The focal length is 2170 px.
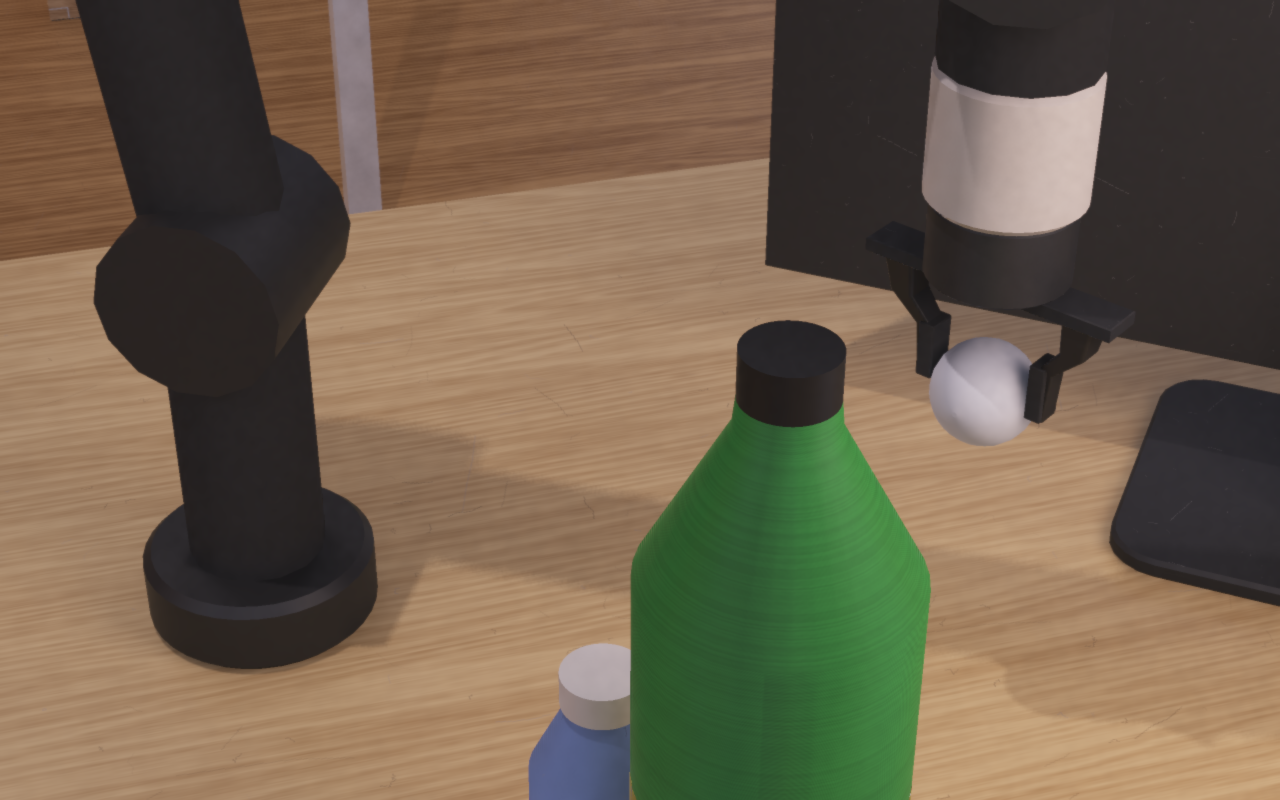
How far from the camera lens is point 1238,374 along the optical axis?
3.810ft

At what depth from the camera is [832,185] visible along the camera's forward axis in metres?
1.065

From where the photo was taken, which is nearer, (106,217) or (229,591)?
(229,591)

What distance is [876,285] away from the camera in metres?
1.084

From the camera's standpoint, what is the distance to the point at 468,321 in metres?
1.204

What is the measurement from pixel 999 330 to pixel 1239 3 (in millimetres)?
297

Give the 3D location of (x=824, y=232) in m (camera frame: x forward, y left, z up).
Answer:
(1.080, -0.092, 0.083)

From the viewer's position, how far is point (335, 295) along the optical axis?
1227 millimetres

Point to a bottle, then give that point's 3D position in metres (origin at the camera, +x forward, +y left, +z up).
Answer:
(778, 603), at (0.599, -0.038, -0.056)

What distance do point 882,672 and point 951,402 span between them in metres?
0.240

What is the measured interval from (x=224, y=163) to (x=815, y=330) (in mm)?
332

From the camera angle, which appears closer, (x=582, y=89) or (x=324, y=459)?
(x=324, y=459)

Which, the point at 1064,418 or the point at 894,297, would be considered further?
the point at 894,297

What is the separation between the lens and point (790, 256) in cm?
109.5

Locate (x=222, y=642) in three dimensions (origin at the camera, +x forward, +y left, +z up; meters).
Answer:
(0.944, 0.182, -0.106)

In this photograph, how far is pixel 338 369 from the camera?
1162 mm

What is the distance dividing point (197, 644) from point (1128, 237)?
46.6 cm

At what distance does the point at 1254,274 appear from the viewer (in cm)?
100.3
